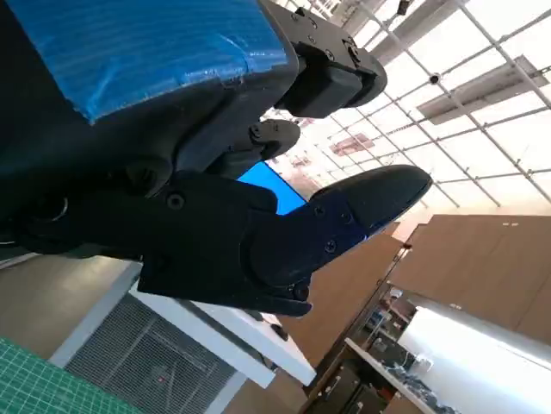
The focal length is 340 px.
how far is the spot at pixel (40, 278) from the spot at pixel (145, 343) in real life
The distance of the spot at pixel (145, 343) from the spot at pixel (40, 278) is about 3.3 ft.

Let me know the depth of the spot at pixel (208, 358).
The spot at pixel (208, 358) sits 3.4 ft from the camera.

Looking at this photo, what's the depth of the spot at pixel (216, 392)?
From where the picture was taken, the spot at pixel (216, 392) is about 3.3 ft away.

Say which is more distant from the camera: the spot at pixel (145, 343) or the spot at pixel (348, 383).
As for the spot at pixel (145, 343) and the spot at pixel (348, 383), the farther away is the spot at pixel (348, 383).

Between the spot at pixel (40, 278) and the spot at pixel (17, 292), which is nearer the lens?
Between the spot at pixel (17, 292) and the spot at pixel (40, 278), the lens is nearest to the spot at pixel (17, 292).

